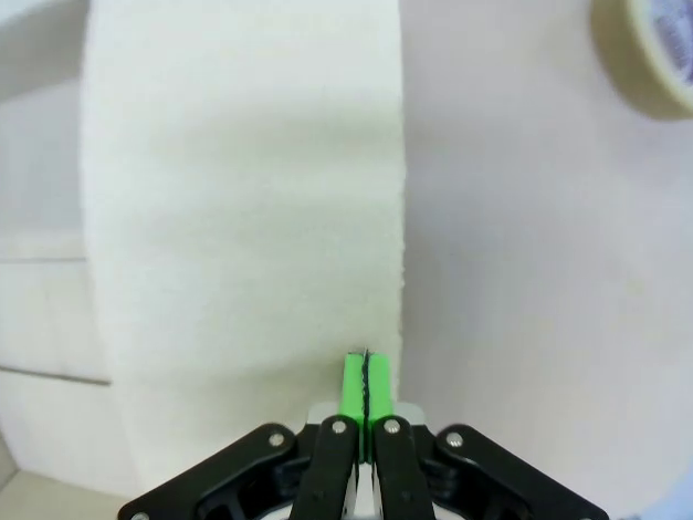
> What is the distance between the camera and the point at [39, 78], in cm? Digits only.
20.6
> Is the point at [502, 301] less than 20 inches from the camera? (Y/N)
Y
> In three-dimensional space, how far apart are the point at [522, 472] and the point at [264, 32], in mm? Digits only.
149
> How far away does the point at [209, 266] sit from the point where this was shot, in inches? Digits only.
5.1
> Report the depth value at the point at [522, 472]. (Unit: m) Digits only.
0.082
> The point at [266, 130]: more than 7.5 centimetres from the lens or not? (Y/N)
Y
